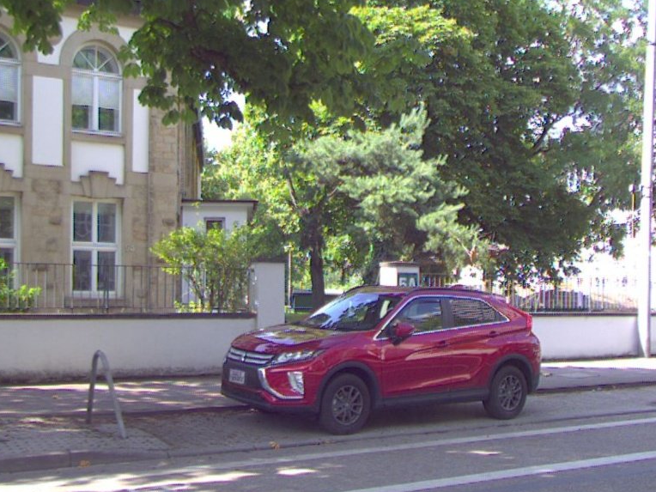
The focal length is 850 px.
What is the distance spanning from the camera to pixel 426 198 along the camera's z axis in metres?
24.7

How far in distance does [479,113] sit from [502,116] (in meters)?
0.83

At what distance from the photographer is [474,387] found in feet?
35.9

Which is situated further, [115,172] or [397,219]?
[397,219]

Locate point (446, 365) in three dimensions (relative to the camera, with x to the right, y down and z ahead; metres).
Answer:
(1.44, 1.43, 10.65)

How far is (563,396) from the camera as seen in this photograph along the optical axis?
12.9 meters

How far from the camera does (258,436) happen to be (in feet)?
29.6

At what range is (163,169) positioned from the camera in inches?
794

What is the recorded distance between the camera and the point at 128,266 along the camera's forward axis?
19643 millimetres

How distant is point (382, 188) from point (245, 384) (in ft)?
41.6

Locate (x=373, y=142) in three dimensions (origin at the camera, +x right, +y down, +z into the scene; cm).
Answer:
(115, -267, 2305)

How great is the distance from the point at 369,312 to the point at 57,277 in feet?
31.2

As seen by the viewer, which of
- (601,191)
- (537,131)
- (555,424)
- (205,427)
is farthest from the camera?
(537,131)

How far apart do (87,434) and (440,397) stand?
5.73 metres

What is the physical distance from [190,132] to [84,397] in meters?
26.7

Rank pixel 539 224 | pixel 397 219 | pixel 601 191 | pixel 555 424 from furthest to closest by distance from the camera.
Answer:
pixel 539 224 > pixel 601 191 > pixel 397 219 > pixel 555 424

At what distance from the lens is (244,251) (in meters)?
14.8

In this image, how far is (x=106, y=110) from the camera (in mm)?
22704

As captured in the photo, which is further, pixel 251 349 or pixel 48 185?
pixel 48 185

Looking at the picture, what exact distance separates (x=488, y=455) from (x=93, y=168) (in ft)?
44.3

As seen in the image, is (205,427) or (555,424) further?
(555,424)

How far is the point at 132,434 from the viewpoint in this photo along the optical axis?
8.53 m

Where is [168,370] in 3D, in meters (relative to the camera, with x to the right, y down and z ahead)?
(-2.59, 1.94, 13.42)
